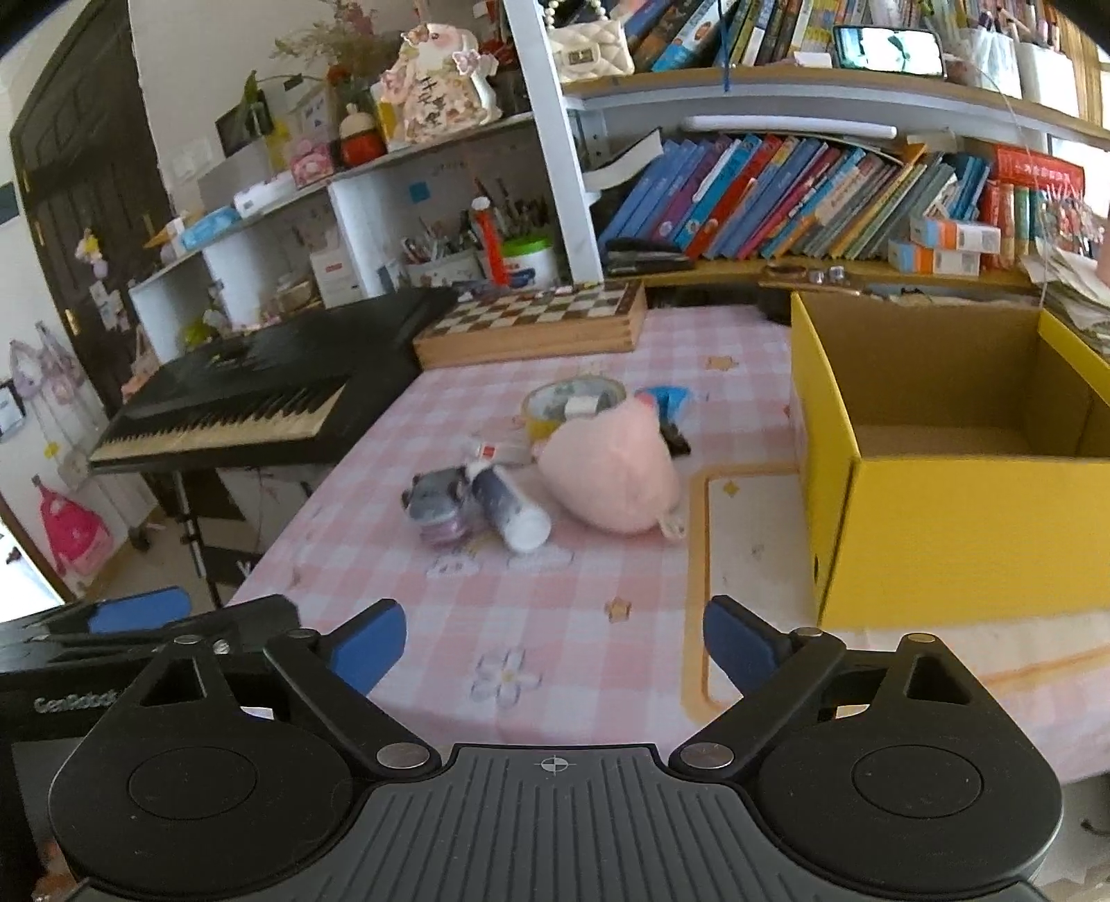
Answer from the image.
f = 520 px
For my lab report, what is the width of the plush at (615, 479), in m? Leave out the unit.
0.083
checking depth order, the box at (958, 500) or the plush at (615, 479) nearer the camera?
box
Compute the norm of the vector from the plush at (615, 479) to the box at (958, 500). Use m. Leave out the unit.
0.196
